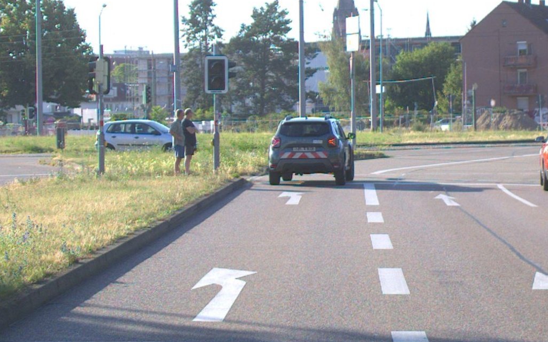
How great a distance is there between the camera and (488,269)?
19294mm

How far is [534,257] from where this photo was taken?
68.7ft

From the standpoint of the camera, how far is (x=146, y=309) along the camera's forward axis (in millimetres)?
15373

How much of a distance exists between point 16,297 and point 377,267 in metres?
6.20

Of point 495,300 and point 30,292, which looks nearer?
point 30,292

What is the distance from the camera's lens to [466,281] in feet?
58.6

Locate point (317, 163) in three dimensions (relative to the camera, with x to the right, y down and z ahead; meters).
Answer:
(1.00, -0.18, 42.61)

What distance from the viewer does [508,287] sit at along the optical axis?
17.3 meters

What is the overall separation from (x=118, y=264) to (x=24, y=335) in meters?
5.64

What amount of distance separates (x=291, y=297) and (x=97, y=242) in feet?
15.0

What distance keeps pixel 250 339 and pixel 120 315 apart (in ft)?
6.27

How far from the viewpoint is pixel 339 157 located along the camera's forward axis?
42.4 meters

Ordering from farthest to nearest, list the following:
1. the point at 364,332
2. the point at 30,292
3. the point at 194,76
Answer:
the point at 194,76 > the point at 30,292 > the point at 364,332

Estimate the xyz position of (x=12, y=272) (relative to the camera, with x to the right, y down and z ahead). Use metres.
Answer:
(-2.22, 0.85, 15.63)

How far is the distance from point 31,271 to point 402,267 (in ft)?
16.0

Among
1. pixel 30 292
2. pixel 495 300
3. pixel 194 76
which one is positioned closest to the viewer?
pixel 30 292

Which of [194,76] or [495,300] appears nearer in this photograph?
[495,300]

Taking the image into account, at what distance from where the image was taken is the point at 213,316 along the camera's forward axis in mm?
14815

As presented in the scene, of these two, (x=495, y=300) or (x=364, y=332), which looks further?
(x=495, y=300)

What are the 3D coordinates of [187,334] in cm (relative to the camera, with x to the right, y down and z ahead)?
(-64, 119, 1354)

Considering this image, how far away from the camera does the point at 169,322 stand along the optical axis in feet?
47.2

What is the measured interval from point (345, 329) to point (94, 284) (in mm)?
4146

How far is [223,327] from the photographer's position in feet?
46.1
